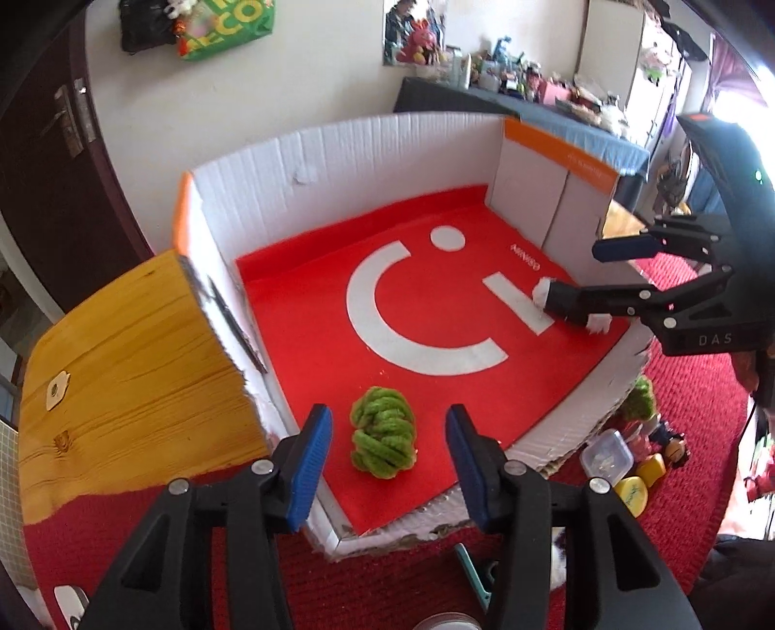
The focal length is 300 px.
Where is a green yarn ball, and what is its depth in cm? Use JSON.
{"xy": [380, 416], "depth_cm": 13.3}
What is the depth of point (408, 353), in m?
0.188
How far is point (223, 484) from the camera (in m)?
0.071
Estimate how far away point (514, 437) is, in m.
0.151
